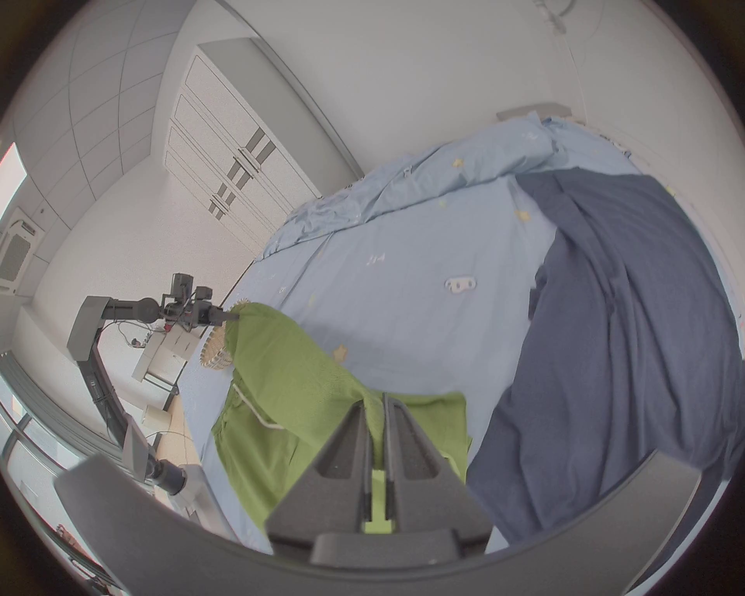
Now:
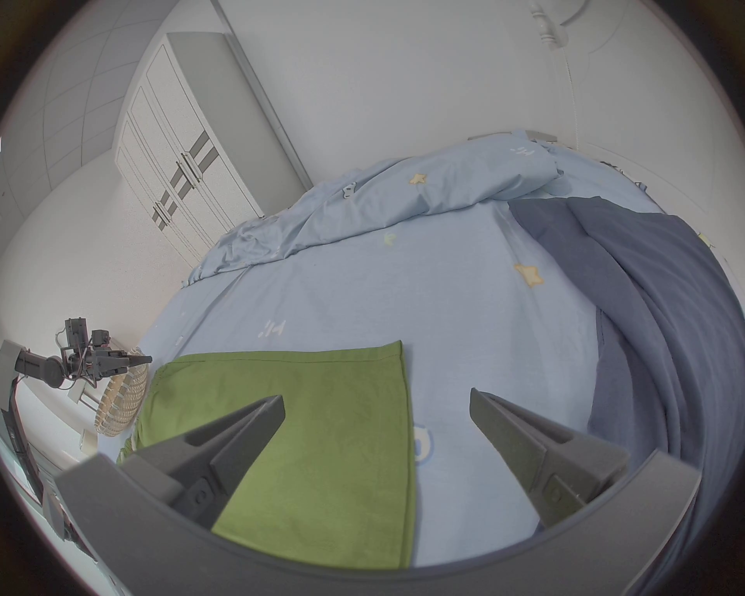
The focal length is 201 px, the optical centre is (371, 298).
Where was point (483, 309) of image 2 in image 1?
[497, 231]
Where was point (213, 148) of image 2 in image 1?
[270, 142]
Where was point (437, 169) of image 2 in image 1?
[470, 154]
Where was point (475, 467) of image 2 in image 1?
[496, 286]
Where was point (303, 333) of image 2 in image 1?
[400, 256]
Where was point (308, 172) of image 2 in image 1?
[354, 156]
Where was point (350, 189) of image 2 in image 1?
[408, 170]
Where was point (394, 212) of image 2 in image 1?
[443, 186]
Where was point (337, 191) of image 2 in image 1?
[399, 172]
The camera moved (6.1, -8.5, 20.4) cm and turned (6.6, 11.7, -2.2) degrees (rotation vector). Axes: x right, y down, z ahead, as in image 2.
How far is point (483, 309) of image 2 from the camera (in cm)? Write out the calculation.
Same point in image 1: (497, 231)
Lens distortion: too large to triangulate
Depth by eye ≈ 17.0 cm
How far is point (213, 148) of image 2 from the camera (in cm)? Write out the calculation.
Same point in image 1: (270, 142)
Lens distortion: too large to triangulate
Depth by eye ≈ 78.2 cm
